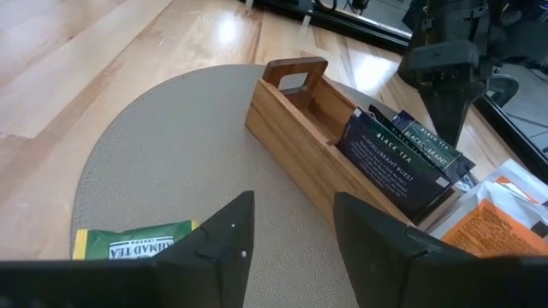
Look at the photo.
In this image, how far are the gripper's fingertips from the green packet at (138, 243)? A rough figure will do. -> 98 mm
Can you tell me how I should move the hand, sideways, vertically and forward or back, to get to the wooden tray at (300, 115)? A rough figure will do. -> 11 mm right / 10 mm up / 111 mm forward
